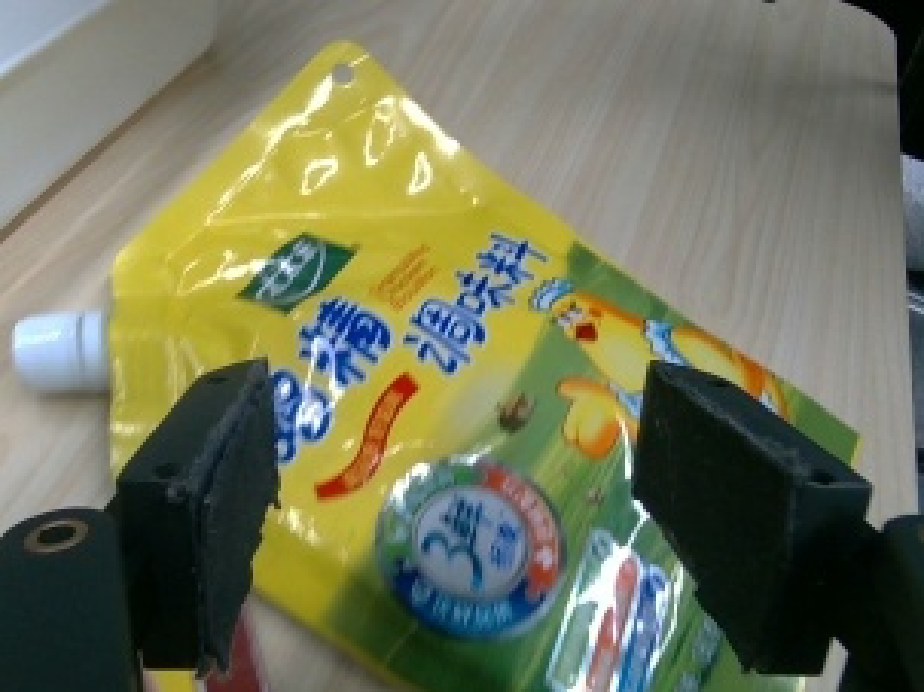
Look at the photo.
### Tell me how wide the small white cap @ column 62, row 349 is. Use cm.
Around 2.0 centimeters across.

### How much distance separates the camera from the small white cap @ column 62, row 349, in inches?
Around 6.4 inches.

